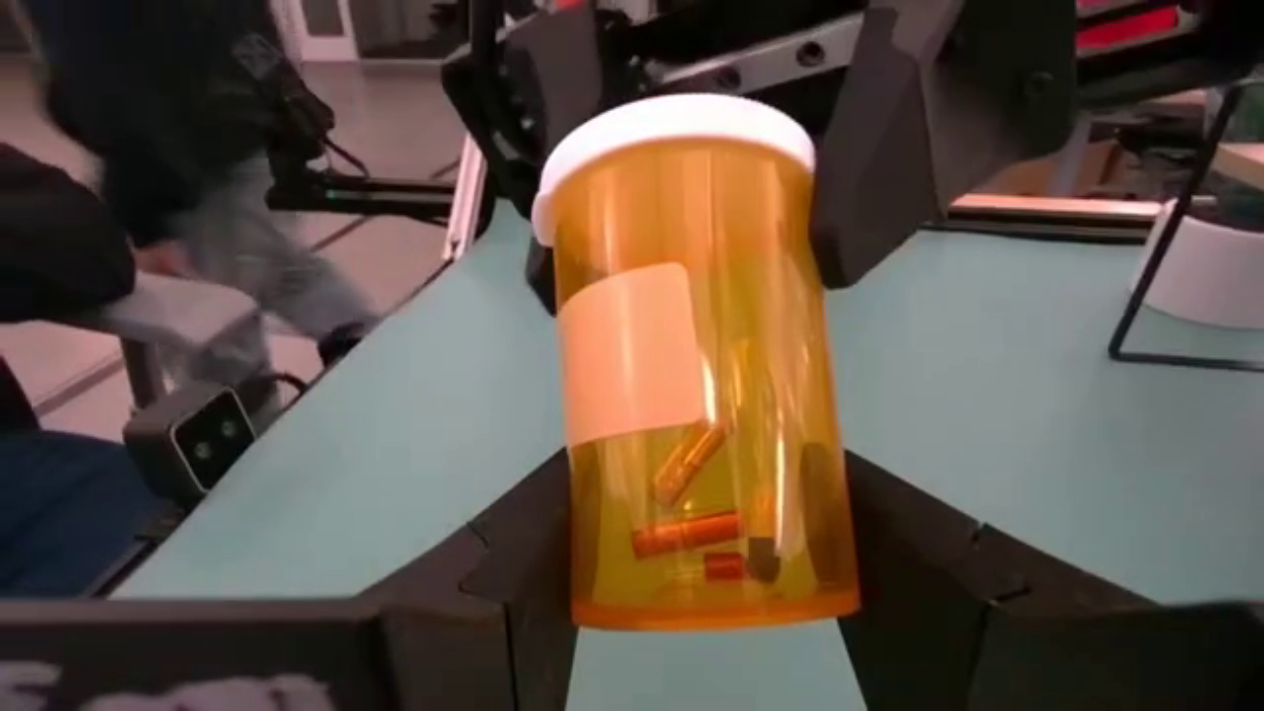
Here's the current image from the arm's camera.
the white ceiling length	No white ceiling in this image
pixel of the orange bottle	(694, 394)
